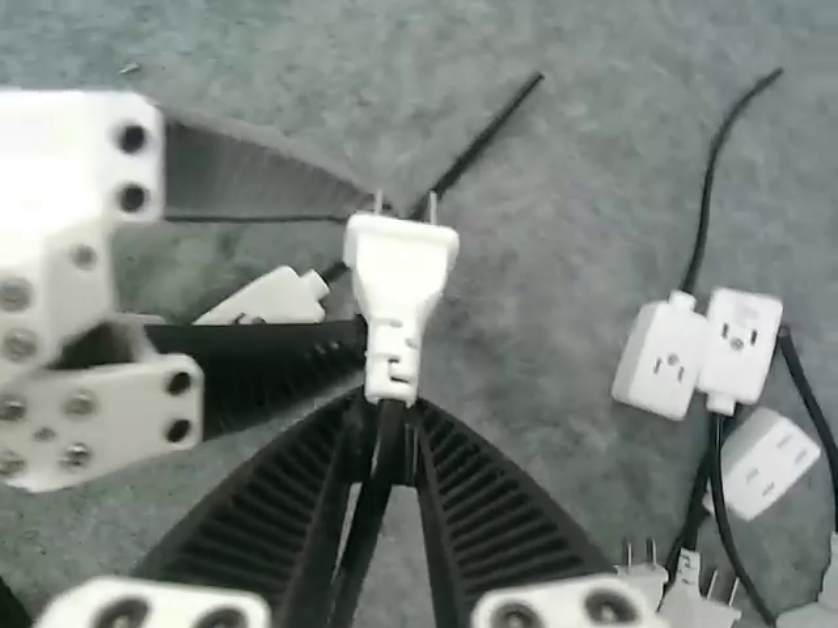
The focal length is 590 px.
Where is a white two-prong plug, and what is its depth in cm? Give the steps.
Position in the image: (400, 261)
Edges: (390, 398), (403, 220)
Apparent size = sqrt((403 - 390)^2 + (398 - 220)^2) = 178 px
True size ≈ 3.7 cm
Depth = focal length * true size / apparent size = 590 * 3.7 / 178 = 12.3 cm
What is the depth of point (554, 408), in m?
0.275
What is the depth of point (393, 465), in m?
0.114
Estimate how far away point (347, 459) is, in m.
0.109
